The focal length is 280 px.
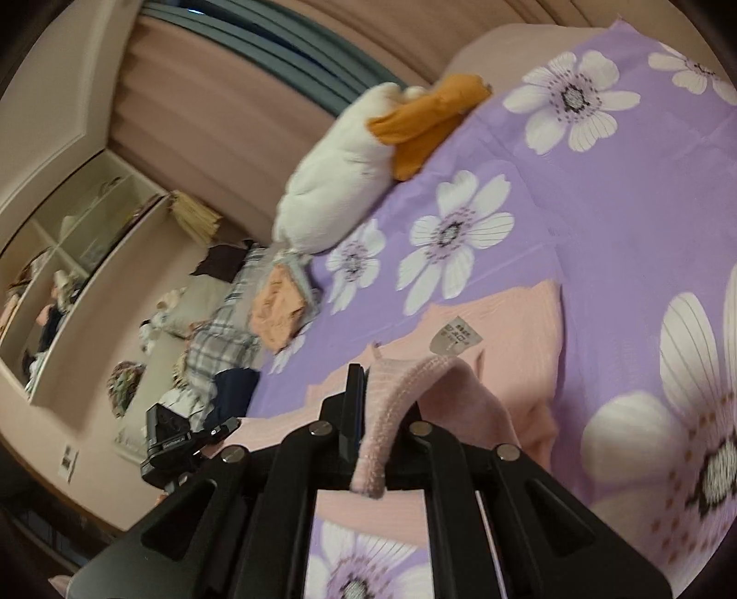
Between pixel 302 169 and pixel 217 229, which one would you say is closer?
pixel 302 169

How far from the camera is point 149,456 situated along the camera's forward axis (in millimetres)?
231

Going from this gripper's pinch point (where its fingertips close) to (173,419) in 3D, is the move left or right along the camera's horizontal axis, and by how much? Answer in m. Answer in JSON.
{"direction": "left", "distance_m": 0.290}

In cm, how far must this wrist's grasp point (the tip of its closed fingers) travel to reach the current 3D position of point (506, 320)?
16.1

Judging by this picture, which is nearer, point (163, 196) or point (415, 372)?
point (415, 372)

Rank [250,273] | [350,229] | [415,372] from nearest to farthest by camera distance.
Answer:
[415,372] < [350,229] < [250,273]

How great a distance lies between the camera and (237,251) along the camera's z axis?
5.276ft

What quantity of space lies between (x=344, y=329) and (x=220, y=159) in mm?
1444

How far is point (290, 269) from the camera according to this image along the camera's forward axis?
0.770 m

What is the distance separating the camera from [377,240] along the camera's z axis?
0.584 metres

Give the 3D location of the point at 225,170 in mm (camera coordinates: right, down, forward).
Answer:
(-860, -779, 1386)

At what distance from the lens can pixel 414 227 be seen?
0.515m

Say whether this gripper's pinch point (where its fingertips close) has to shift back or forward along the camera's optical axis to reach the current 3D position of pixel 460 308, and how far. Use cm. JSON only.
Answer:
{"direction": "forward", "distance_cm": 16.9}

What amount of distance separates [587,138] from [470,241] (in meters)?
0.230

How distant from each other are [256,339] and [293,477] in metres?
1.231

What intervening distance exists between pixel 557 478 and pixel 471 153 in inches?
17.78

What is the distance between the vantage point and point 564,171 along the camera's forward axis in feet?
0.846

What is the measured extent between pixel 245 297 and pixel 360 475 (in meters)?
1.232

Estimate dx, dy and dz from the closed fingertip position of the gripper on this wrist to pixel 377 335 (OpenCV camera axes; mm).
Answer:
(10, 14, 297)

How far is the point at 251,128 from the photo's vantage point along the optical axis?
1.183 m

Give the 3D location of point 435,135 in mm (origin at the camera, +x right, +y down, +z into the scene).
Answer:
(124, -318, 464)

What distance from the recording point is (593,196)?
0.208m

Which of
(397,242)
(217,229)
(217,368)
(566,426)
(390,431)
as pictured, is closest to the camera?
(390,431)

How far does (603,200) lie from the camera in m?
0.195

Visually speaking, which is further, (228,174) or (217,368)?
(228,174)

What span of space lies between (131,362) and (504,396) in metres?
1.735

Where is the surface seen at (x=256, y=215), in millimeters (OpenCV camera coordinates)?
(-715, -545, 1616)
